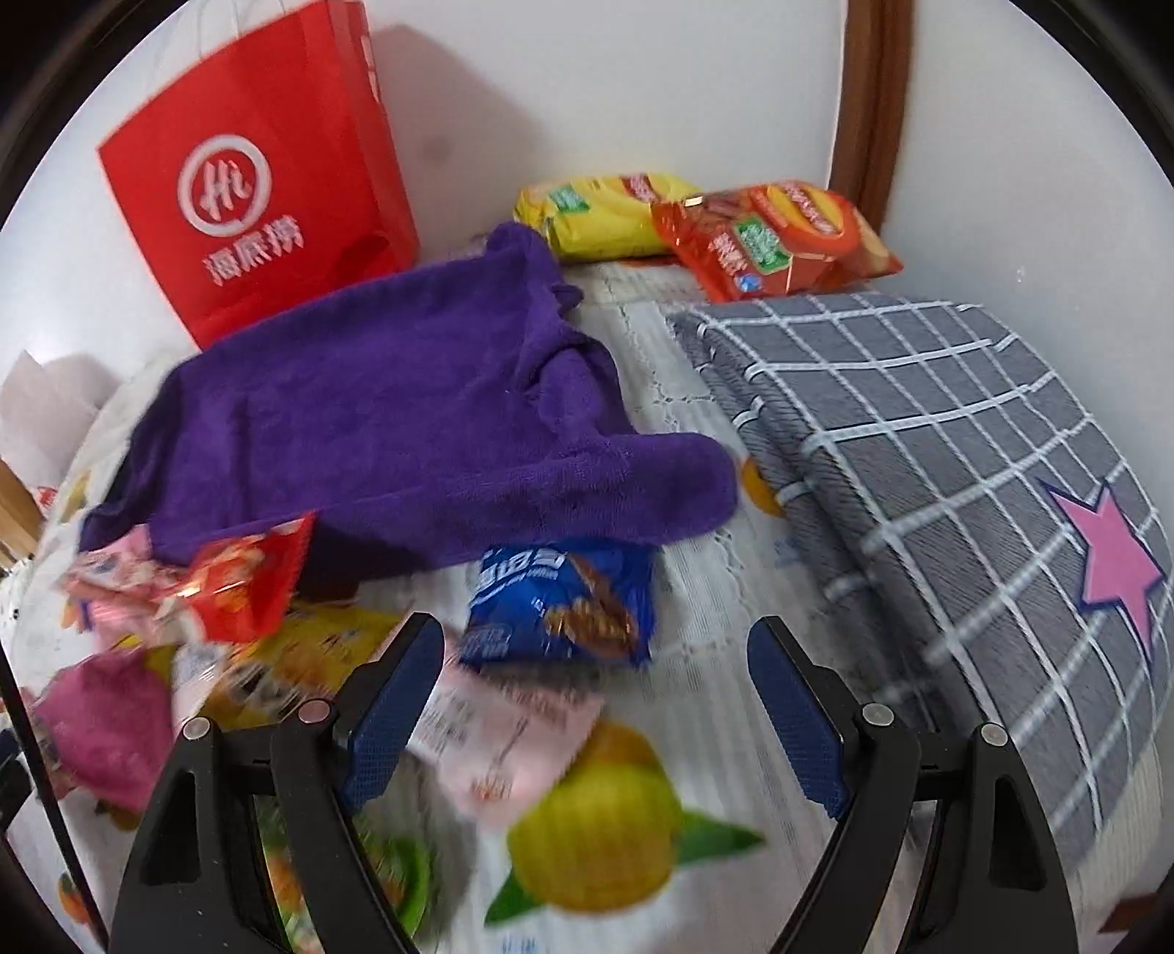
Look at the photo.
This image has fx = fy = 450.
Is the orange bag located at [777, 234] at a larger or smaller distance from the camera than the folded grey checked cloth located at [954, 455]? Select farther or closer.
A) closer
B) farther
B
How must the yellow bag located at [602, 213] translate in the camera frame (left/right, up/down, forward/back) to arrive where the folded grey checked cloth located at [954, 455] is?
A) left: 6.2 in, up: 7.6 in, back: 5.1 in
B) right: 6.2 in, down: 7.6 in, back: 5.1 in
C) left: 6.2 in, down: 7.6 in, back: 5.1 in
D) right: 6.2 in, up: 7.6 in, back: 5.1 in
B
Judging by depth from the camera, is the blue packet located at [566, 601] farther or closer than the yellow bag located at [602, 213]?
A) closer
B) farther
A
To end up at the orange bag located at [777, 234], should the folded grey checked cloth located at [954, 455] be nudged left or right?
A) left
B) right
A
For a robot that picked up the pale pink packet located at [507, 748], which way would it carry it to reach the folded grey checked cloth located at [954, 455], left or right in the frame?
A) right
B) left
A
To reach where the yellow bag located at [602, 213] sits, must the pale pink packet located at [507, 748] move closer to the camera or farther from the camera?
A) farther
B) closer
A
